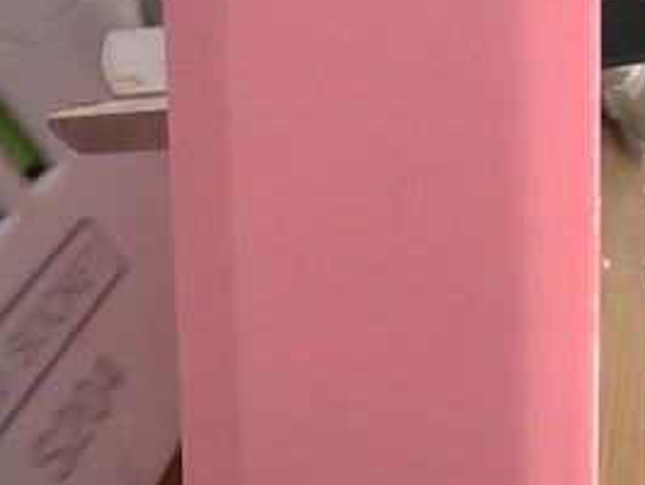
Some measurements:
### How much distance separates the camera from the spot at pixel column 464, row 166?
Looks like 6.2 centimeters.

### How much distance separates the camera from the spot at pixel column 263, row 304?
Looks like 6.3 centimeters.

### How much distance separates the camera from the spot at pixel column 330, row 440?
Looks like 6.2 centimeters.

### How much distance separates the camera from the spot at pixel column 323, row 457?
Looks like 6.2 centimeters.

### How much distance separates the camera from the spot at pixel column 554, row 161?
Looks like 6.3 centimeters.

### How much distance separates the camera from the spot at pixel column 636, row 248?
Looks like 29.3 centimeters.

